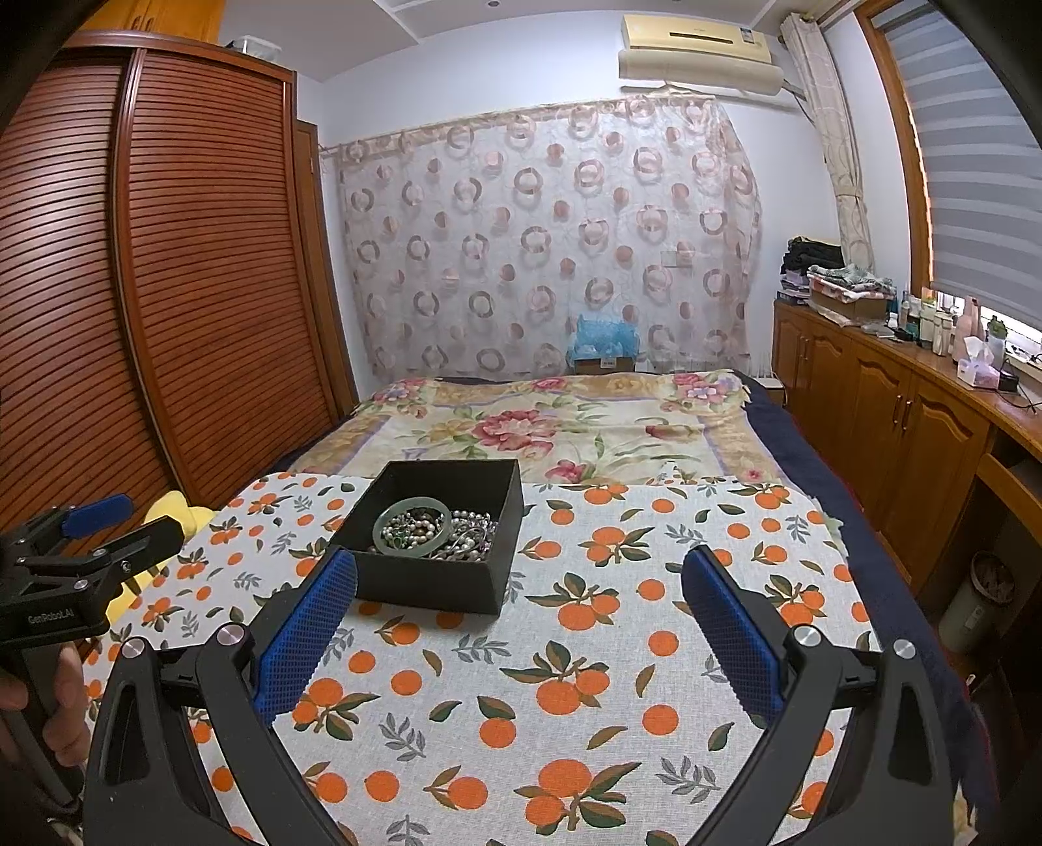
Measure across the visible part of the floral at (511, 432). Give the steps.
Actual span ≈ 24.8 cm
Endpoints: (472, 432), (554, 432)
Span in pixels = 554 − 472 = 82 px
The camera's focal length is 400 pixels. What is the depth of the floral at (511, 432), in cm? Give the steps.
Distance = focal length × actual span ÷ span in pixels = 400 × 24.8 ÷ 82 = 121.0 cm
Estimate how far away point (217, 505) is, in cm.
84.0
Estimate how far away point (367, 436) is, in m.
1.18
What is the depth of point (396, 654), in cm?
24.2
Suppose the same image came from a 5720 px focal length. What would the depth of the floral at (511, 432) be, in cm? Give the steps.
Distance = focal length × actual span ÷ span in pixels = 5720 × 24.8 ÷ 82 = 1730.0 cm
